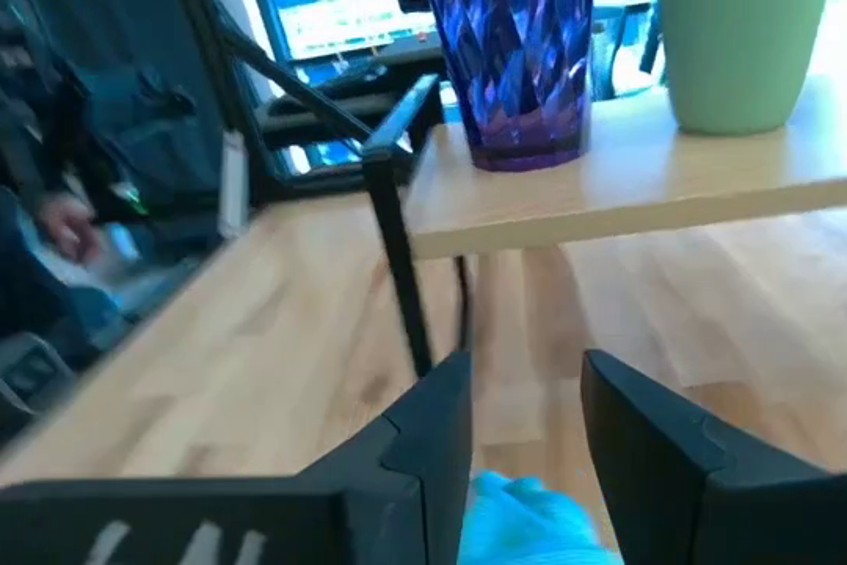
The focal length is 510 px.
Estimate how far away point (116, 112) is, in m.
0.787
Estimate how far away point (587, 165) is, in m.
0.239
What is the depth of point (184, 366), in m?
0.410
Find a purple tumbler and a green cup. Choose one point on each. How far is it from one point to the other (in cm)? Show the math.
Purple tumbler: at (515, 41), depth ≈ 21.5 cm
Green cup: at (737, 41), depth ≈ 21.9 cm
Difference across the image ≈ 9.7 cm
Depth difference = 21.9 - 21.5 = 0.4 cm
Distance = √(difference across the image² + depth difference²) = √(9.7² + 0.4²) = 9.7 cm
